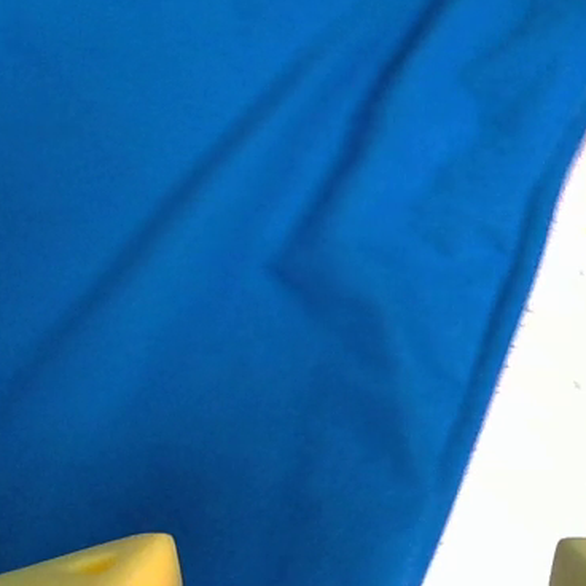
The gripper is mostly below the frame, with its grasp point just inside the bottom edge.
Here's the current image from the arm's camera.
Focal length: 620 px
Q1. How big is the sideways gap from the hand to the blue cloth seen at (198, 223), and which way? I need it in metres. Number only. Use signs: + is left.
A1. 0.050

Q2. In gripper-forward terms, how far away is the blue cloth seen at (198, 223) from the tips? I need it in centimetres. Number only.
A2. 11.3

